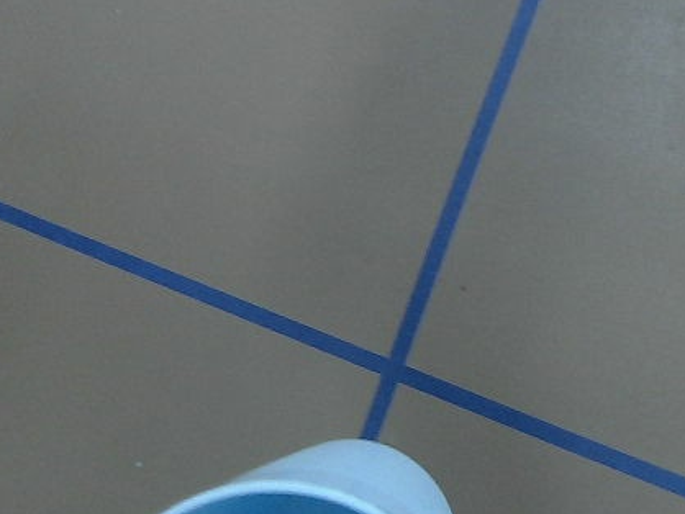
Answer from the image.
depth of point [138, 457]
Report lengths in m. 0.454m
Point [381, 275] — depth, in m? 0.427m
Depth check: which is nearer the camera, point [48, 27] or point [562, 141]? Point [562, 141]
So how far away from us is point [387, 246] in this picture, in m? 0.427m
